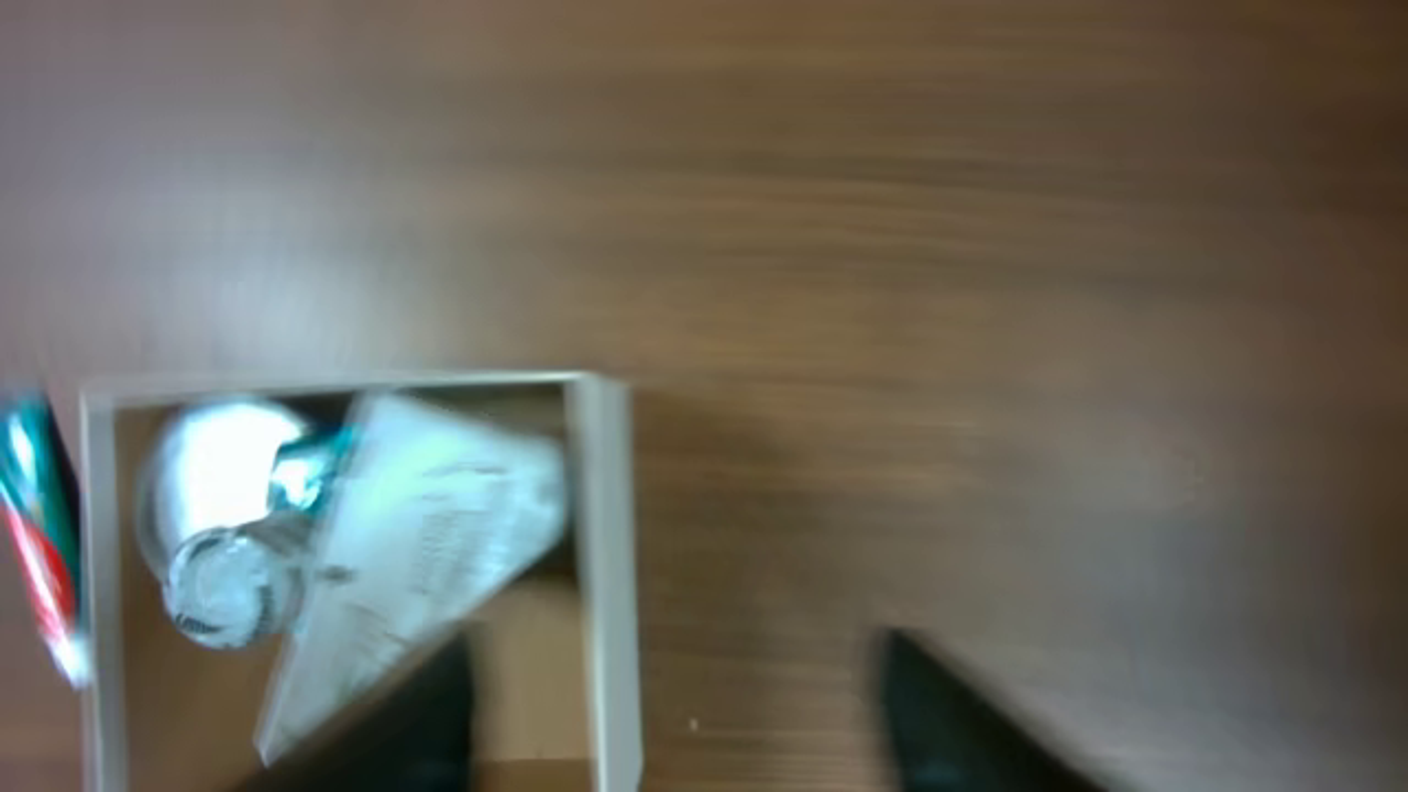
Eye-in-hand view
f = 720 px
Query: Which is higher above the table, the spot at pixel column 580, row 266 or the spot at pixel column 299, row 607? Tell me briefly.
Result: It's the spot at pixel column 299, row 607.
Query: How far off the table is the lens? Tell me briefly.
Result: The camera is at 35.1 cm.
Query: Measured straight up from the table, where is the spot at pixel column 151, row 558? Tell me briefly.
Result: Its height is 8.5 cm.
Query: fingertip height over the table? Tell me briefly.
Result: The drop is 25.5 cm.
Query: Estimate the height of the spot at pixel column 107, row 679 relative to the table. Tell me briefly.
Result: It's 9.6 cm up.
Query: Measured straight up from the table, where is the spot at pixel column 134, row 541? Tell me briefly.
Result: Its height is 8.7 cm.
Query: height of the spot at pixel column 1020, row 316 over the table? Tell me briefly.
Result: It's 0.0 cm up.
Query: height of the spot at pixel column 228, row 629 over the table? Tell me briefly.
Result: It's 17.6 cm up.
